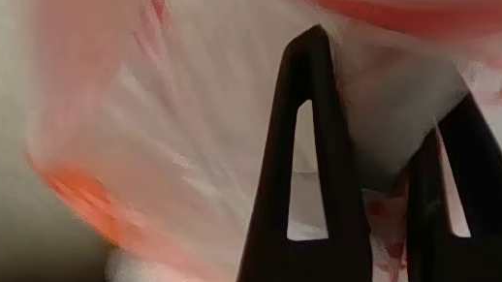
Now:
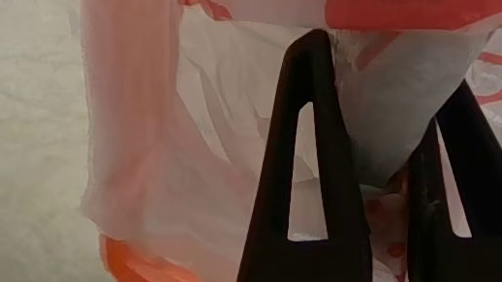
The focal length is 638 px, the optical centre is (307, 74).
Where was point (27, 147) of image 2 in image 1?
[10, 59]
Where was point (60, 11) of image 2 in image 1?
out of view
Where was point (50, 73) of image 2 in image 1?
out of view
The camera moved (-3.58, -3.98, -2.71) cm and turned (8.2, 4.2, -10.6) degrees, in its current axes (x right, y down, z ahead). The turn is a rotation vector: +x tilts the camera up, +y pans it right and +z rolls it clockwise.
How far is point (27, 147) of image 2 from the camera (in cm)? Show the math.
Match in image 1: (10, 59)
Lens distortion: small
Without the rotation = (10, 59) rotated by (-8.2, -4.2, 10.6) degrees = (-49, 90)
Disparity in x = -49 - 27 = -76 px
Pixels from centre = -49 - 307 = -356 px
Depth = (focal length × move right - pixels from centre × move ahead) / disparity = (638 × (-3.58) - (-356) × (-2.71)) / (-76) = (-2284.04 - 964.76) / (-76) = -3248.8 / (-76) = 42.7 cm
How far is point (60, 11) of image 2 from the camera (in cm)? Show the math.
Match in image 1: out of view, so can't triangulate
Estimated depth ≈ 38.0 cm
